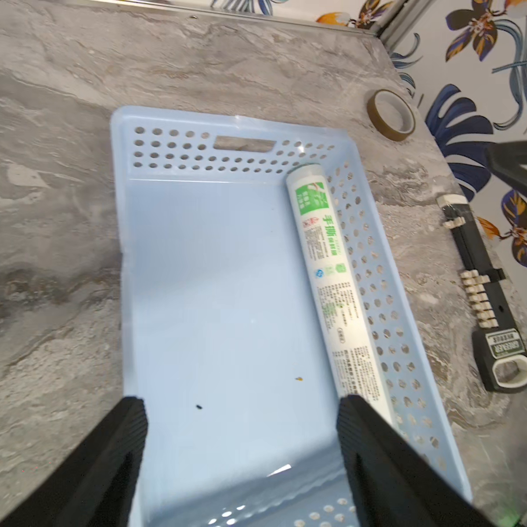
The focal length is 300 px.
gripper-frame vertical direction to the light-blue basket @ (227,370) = down
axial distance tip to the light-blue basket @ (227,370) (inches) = 5.4
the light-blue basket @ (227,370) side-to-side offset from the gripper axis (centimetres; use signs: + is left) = +1.5
